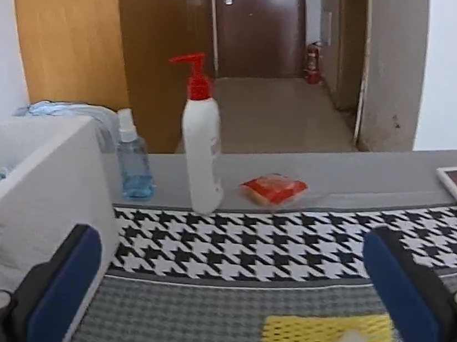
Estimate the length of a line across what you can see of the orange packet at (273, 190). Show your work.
Actual span ≈ 8.3 cm
Endpoints: (245, 194), (306, 186)
Apparent span = √((306 - 245)² + (194 - 186)²) = 62 px
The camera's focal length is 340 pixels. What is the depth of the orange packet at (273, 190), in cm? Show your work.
Depth = focal length · actual span / apparent span = 340 · 8.3 / 62 = 45.5 cm
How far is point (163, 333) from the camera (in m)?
0.263
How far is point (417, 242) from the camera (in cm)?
34.7
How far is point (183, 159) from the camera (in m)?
0.576
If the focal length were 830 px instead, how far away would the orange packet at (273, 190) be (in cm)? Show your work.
Depth = focal length · actual span / apparent span = 830 · 8.3 / 62 = 111.1 cm
